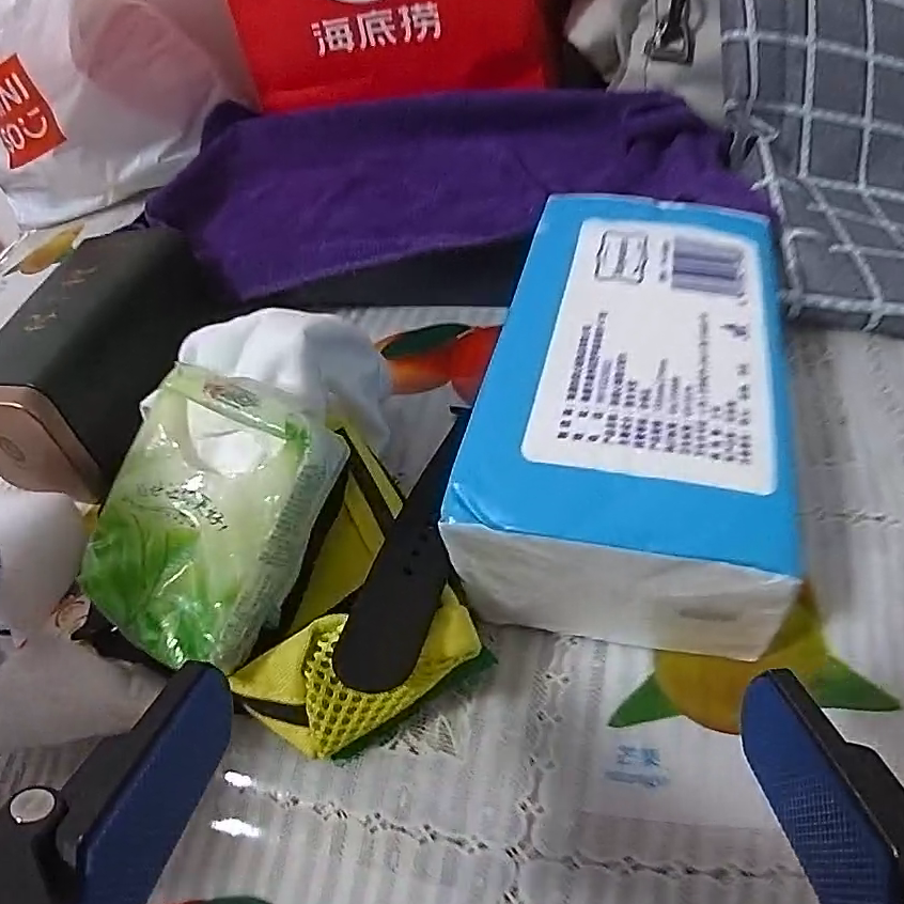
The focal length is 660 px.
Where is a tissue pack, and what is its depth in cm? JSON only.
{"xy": [618, 497], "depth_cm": 15.3}
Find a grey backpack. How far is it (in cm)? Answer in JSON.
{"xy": [641, 4], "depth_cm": 34.7}
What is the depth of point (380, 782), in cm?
17.0
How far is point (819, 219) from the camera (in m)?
0.282
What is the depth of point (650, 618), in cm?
17.1
